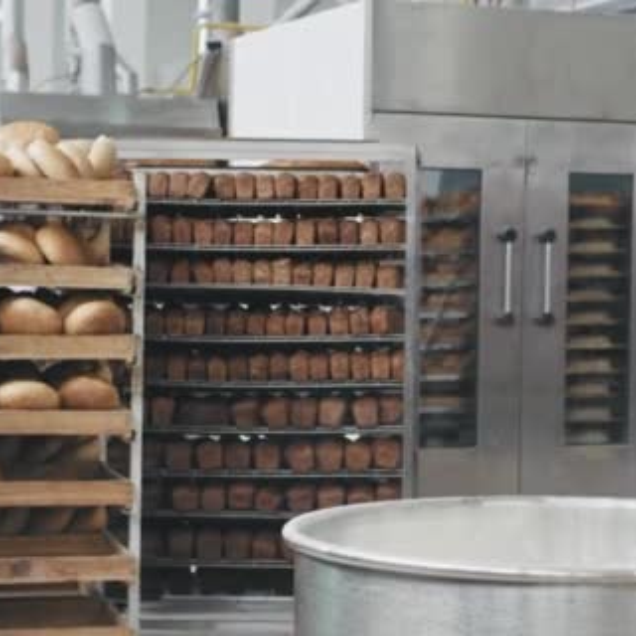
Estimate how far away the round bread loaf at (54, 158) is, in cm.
481.2
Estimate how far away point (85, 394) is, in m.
4.762
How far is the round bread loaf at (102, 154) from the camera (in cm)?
491.0
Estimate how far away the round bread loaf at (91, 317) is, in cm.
473.0
